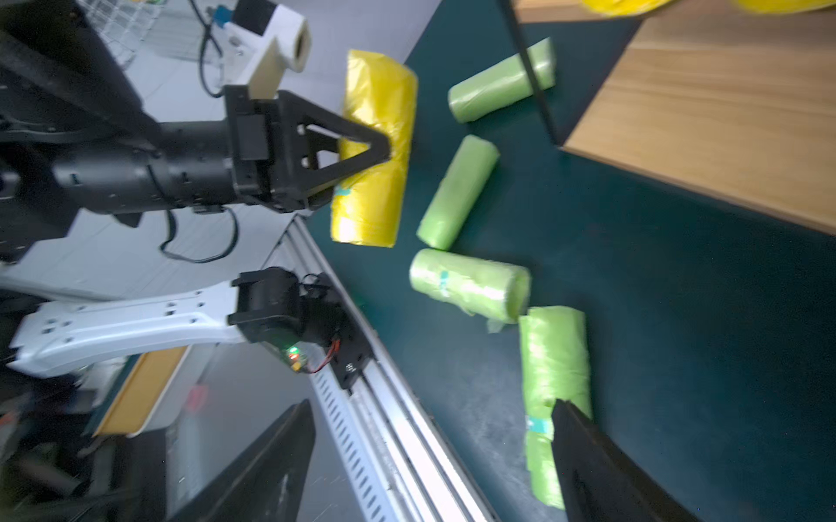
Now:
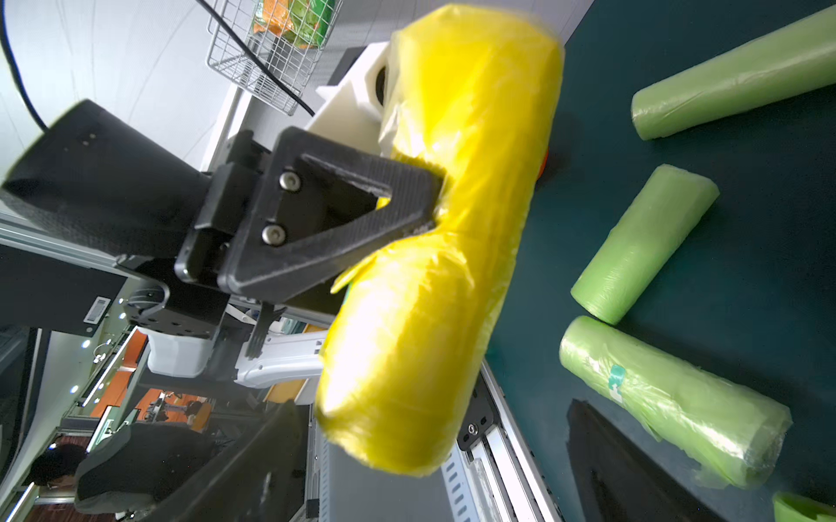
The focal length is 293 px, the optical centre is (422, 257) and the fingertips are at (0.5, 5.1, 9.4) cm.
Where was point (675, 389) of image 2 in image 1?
[473, 273]
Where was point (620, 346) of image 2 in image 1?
[446, 259]
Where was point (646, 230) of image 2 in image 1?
[460, 181]
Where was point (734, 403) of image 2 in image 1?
[500, 270]
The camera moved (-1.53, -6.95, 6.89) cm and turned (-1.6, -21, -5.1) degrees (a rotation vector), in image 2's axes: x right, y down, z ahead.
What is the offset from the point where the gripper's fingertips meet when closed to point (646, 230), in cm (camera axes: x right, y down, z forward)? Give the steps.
Same point in image 1: (460, 181)
Lens distortion: small, but non-square pixels can throw off triangulation
Depth ≈ 26.4 cm
Right of the camera ≈ 20.2 cm
Down from the camera ≈ -2.2 cm
From the fingertips = (right, down, depth) − fingertips = (20.2, -2.2, 26.4) − (0.5, 5.1, 9.4) = (19.7, -7.3, 17.0) cm
If I closed now, would that point be between the fingertips? no
